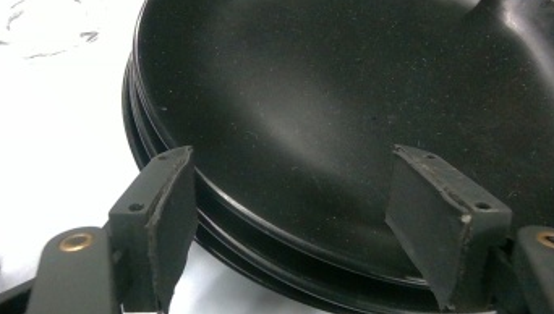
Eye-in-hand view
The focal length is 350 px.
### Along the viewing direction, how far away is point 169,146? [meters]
0.105 m, roughly.

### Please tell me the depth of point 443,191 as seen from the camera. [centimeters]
7.6 cm, roughly.

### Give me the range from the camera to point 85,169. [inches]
About 5.9 in.

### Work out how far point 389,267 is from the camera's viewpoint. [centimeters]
Looks like 9.1 cm.

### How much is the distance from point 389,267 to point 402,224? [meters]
0.012 m

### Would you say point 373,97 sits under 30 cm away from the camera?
Yes

